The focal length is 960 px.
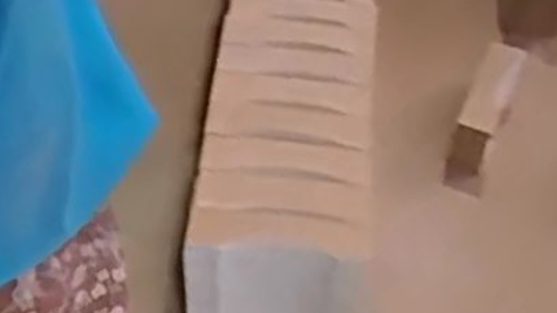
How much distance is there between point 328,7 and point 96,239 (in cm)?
100.0

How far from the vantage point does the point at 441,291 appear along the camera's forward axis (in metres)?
1.604

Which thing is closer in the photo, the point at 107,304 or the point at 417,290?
the point at 107,304

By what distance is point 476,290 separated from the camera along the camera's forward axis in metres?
1.551

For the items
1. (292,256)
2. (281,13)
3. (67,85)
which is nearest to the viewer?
(67,85)

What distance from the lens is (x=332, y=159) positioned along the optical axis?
3.549ft

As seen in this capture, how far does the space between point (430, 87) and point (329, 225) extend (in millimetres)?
813

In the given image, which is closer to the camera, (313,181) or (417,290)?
(313,181)

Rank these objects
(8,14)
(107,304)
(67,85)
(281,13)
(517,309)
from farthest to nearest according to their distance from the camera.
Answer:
(517,309) > (281,13) > (107,304) > (67,85) > (8,14)

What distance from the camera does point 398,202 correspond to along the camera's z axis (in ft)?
5.571

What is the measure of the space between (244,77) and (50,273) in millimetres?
868

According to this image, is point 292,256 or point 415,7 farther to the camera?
point 415,7

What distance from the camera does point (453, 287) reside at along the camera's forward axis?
158.5 centimetres

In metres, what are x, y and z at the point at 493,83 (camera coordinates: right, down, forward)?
(0.349, -0.119, 1.552)

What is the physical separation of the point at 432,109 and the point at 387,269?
0.971 feet

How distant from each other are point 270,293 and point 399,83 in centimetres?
88.6

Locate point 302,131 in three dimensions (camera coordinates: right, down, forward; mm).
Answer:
(28, -30, 1118)

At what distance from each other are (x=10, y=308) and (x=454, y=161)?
1.121 meters

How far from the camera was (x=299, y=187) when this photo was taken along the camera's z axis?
42.09 inches

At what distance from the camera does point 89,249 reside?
1.070 ft

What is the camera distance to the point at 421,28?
1.923m

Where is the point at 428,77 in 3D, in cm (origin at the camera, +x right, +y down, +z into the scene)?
(28.3, -14.9, 180.3)

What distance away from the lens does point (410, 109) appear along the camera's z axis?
5.922 feet
